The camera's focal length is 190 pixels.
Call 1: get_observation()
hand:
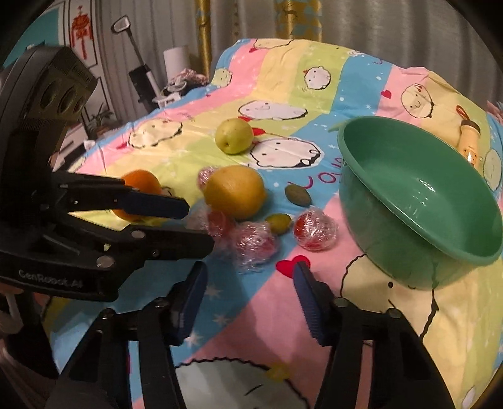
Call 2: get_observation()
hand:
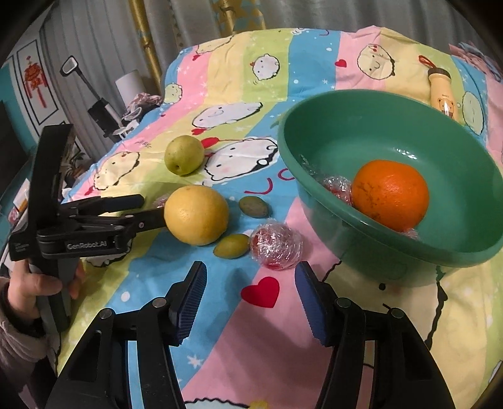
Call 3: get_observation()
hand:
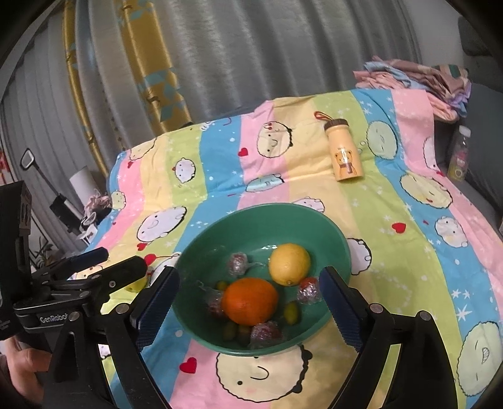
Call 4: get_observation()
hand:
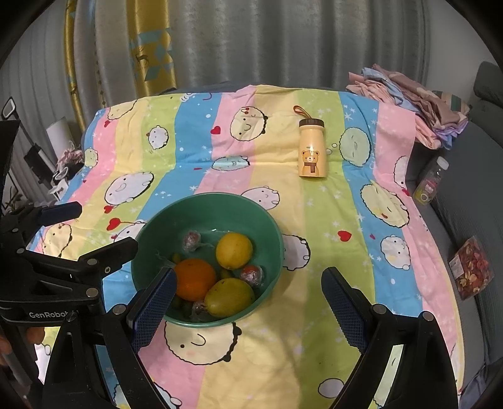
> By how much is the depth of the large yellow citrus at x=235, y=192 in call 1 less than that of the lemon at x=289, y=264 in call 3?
0.063 m
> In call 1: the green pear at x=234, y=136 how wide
0.058 m
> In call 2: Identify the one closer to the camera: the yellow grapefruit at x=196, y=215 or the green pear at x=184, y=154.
The yellow grapefruit
